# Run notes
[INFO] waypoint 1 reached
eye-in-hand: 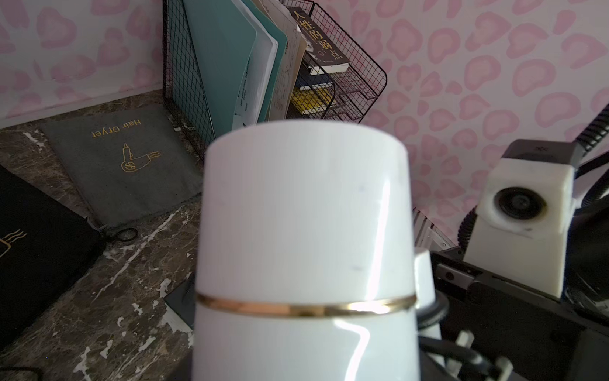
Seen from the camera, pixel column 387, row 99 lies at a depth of 76.3 centimeters.
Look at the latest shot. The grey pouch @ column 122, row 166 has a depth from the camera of 47.3 centimeters.
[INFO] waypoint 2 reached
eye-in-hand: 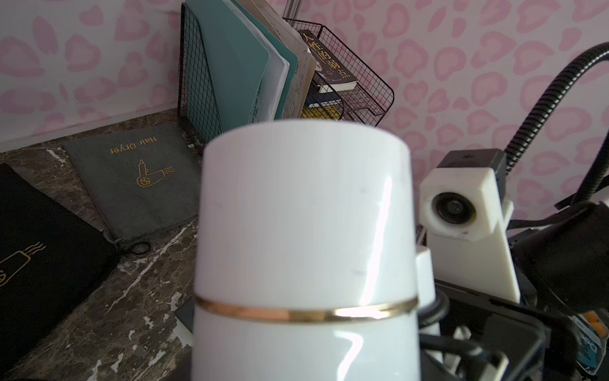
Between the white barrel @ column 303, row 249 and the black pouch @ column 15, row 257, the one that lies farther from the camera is the black pouch.
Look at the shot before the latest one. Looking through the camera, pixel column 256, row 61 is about 39.7 centimeters away.
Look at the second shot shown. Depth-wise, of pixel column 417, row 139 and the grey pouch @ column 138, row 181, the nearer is the grey pouch @ column 138, row 181.
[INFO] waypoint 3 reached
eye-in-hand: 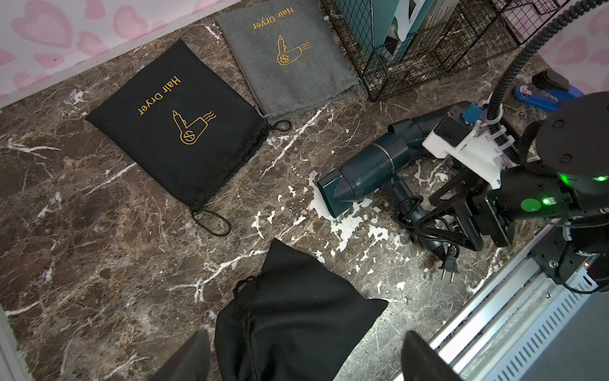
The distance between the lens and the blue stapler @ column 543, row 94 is 55.1 centimeters.
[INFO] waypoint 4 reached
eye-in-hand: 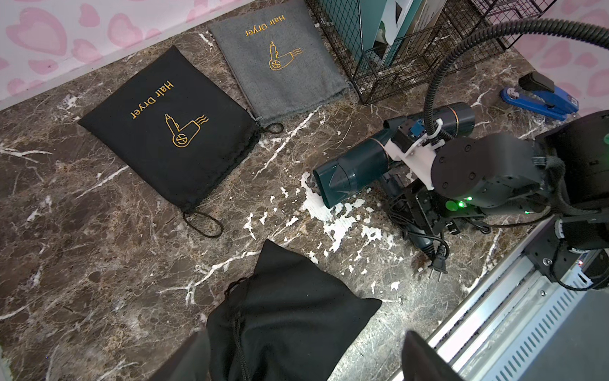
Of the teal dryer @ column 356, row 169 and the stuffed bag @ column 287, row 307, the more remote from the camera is the teal dryer.
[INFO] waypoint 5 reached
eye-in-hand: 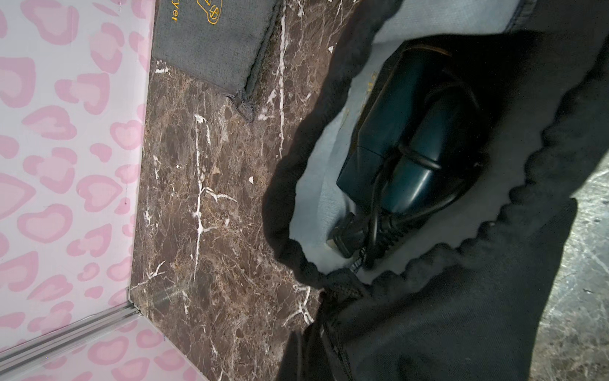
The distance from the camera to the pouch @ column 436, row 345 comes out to 18.7 centimeters.
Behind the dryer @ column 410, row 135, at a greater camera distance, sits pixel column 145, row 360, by 36.0 centimeters.
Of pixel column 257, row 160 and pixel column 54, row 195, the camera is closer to pixel column 257, row 160.
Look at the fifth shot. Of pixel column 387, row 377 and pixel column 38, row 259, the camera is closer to pixel column 387, row 377.
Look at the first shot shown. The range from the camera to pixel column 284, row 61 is 43.0 centimeters.
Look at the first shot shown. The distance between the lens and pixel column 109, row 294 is 36.7 centimeters.
